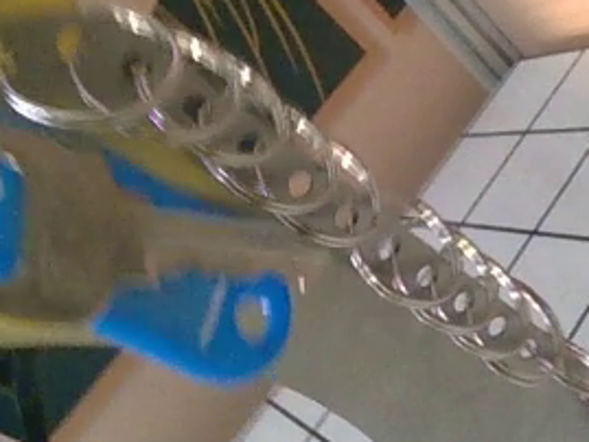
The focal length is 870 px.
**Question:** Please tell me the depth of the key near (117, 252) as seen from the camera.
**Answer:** 4.7 in.

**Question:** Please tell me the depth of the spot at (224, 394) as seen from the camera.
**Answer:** 31.3 in.

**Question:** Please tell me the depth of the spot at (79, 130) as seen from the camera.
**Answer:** 4.7 in.

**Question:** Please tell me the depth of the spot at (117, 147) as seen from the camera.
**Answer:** 4.7 in.

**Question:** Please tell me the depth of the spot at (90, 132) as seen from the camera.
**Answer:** 4.7 in.

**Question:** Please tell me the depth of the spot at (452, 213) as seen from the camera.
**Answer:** 28.4 in.

